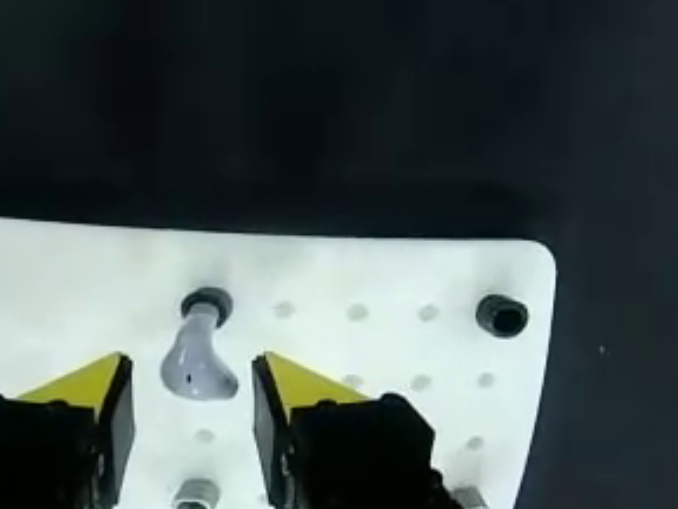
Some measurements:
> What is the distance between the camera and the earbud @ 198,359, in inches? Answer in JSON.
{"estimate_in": 4.0}
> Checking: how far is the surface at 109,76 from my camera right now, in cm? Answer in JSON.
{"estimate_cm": 13.3}
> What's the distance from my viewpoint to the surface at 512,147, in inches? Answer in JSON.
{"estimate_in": 5.5}
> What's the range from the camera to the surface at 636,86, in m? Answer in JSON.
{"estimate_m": 0.142}
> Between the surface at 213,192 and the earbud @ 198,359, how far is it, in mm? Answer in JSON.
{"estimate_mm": 54}
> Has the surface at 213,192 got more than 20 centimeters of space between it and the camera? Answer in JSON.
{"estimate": false}
